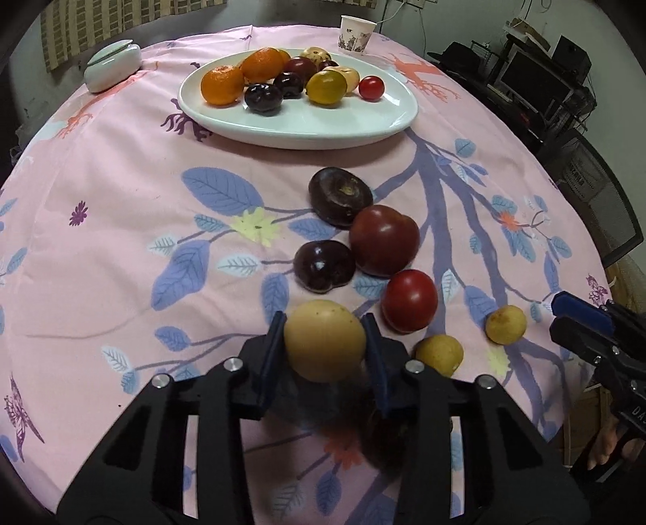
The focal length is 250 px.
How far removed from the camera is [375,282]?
0.14m

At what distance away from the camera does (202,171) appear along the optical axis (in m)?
0.17

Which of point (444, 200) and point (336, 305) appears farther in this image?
point (444, 200)

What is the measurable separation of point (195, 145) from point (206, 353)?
170 millimetres

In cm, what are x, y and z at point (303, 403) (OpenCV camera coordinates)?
(-0.9, 7.1, 10.5)

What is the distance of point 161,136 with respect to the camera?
0.18m

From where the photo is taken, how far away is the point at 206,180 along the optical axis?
16.4 centimetres

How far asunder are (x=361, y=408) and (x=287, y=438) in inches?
1.57

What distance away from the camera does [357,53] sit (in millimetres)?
371

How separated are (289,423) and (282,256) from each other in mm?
91

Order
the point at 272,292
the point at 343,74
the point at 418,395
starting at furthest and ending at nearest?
the point at 343,74 > the point at 272,292 > the point at 418,395

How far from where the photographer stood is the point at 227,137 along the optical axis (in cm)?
16.7

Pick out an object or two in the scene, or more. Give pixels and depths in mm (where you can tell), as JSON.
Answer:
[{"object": "pale lidded bowl", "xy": [113, 69]}, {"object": "white oval plate", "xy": [323, 125], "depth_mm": 209}, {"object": "dark red plum", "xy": [384, 240], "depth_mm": 124}, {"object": "pale yellow round fruit", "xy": [325, 339], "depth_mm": 94}, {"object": "red tomato", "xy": [410, 301], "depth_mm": 115}]

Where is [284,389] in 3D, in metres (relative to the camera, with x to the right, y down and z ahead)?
(-0.019, 0.064, 0.107)

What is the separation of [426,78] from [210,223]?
45.3cm

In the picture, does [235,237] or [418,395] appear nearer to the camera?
[418,395]

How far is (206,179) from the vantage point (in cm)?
16.5

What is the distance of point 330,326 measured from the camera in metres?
0.10
